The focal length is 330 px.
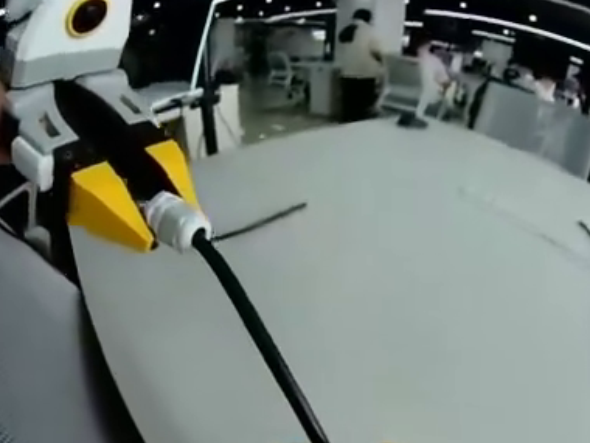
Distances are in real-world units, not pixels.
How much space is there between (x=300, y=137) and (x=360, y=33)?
2.975 meters

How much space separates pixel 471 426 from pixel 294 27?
6130 mm

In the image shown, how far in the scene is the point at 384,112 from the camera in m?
3.340

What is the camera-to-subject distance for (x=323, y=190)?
1.744 ft

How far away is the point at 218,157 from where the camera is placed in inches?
27.44

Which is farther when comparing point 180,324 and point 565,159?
point 565,159

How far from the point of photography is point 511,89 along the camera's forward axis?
95.5 centimetres

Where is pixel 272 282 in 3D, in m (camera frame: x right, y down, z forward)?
(-0.024, 0.062, 0.336)

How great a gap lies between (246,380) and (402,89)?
3.273 meters

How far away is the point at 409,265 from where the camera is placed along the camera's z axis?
1.175 feet

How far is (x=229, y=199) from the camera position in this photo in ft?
1.672

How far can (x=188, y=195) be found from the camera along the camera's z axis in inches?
5.90

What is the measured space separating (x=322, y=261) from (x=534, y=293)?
0.262 m

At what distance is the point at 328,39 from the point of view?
5287 millimetres

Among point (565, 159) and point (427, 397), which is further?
point (565, 159)

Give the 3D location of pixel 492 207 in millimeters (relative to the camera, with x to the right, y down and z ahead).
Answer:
(342, -39, 503)

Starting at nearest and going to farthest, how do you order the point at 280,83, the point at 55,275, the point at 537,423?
1. the point at 537,423
2. the point at 55,275
3. the point at 280,83

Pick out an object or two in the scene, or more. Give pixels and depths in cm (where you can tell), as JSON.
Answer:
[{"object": "cable", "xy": [269, 353]}, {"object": "gland", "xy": [188, 224], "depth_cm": 12.3}]
